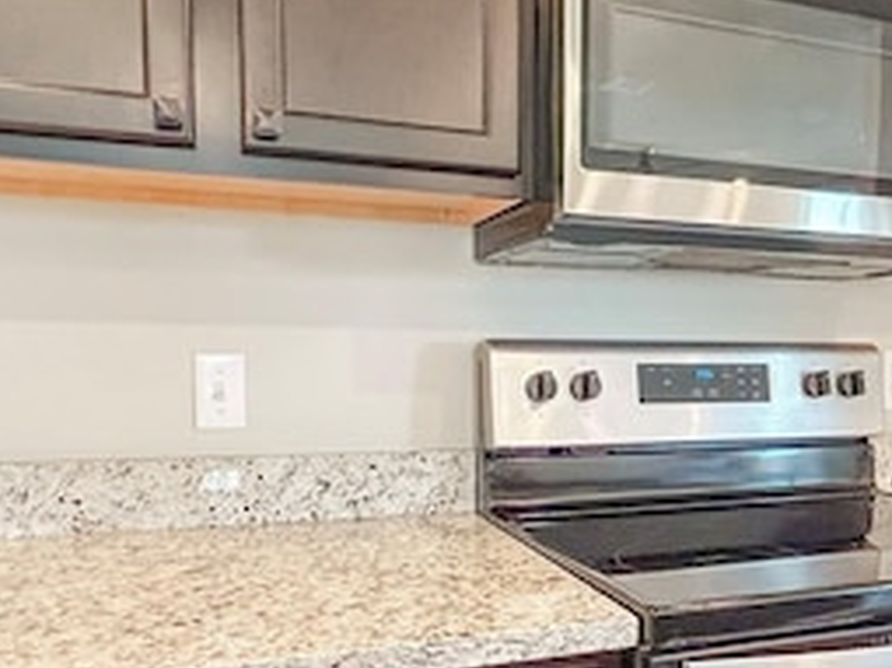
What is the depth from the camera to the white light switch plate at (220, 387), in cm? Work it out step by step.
Edges: (220, 352), (220, 430)
Real size parallel to the image plane ≈ 11.8 cm
Size in the image = 430 - 352 = 78 px
Focal length ≈ 1040 px
Depth = focal length * real size / size in the image = 1040 * 11.8 / 78 = 157.3 cm
